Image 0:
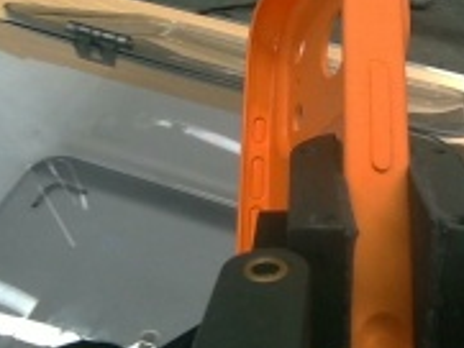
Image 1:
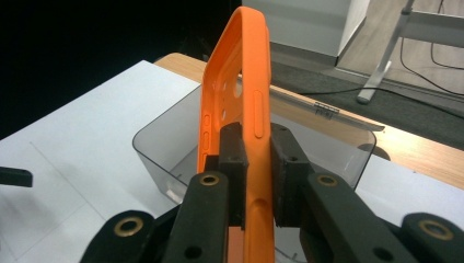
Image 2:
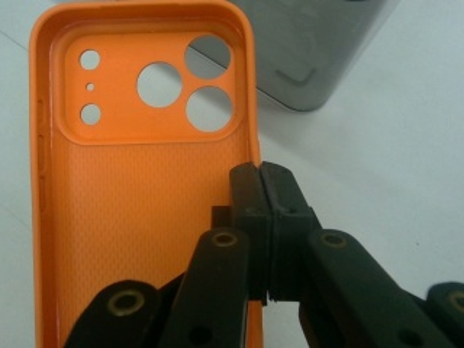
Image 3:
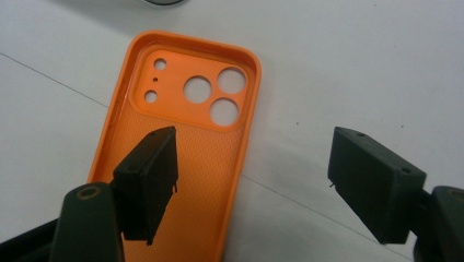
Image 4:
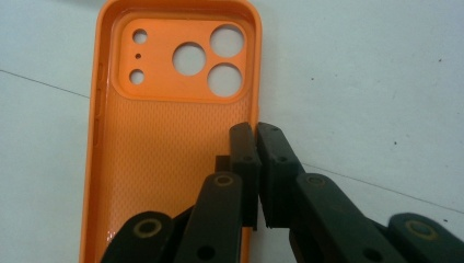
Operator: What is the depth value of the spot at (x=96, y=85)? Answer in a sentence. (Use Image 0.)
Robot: Measured from the camera, the spot at (x=96, y=85) is 14.7 in away.
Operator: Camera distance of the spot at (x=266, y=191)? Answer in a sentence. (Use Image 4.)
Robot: The estimated depth of the spot at (x=266, y=191) from the camera is 3.0 in.
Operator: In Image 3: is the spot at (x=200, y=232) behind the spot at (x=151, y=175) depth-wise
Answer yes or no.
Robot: yes
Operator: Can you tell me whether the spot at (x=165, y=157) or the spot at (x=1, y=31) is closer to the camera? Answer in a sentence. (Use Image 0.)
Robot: Of the two, the spot at (x=165, y=157) and the spot at (x=1, y=31), the one nearest the camera is the spot at (x=1, y=31).
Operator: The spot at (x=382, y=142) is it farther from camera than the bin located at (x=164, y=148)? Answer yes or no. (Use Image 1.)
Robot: yes
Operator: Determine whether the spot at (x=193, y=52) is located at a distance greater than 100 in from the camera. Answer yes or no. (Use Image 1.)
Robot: no
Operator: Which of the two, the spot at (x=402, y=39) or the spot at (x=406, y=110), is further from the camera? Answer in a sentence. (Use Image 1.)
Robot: Comparing the spot at (x=402, y=39) with the spot at (x=406, y=110), the object at greater depth is the spot at (x=402, y=39).
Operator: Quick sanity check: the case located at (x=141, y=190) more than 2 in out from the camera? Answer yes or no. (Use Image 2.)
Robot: yes
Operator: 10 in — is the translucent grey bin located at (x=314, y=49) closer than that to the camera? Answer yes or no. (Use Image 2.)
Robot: yes
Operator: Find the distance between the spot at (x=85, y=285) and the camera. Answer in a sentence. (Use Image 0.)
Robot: The distance from the camera to the spot at (x=85, y=285) is 11.5 in.
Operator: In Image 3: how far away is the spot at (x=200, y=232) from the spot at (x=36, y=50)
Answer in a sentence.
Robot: As the crow flies, the spot at (x=36, y=50) to the spot at (x=200, y=232) is 5.9 in.
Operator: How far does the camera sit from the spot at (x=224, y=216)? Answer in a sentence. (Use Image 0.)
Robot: The distance between the lens and the spot at (x=224, y=216) is 12.1 in.
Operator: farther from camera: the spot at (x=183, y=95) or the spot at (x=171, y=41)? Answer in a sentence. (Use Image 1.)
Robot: Between the spot at (x=183, y=95) and the spot at (x=171, y=41), the greater distance from the camera belongs to the spot at (x=171, y=41).
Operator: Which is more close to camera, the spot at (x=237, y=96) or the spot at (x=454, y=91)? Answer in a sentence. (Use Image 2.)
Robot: Depth-wise, of the spot at (x=237, y=96) and the spot at (x=454, y=91), the nearer is the spot at (x=237, y=96).
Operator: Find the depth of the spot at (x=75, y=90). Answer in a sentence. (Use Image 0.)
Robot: The range from the camera to the spot at (x=75, y=90) is 14.6 in.
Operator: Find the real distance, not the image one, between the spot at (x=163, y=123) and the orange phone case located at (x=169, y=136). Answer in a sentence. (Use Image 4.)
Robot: The spot at (x=163, y=123) and the orange phone case located at (x=169, y=136) sit about 0.4 in from each other.
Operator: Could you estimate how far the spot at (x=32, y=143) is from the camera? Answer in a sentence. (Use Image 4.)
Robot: The spot at (x=32, y=143) sits 4.9 in from the camera.
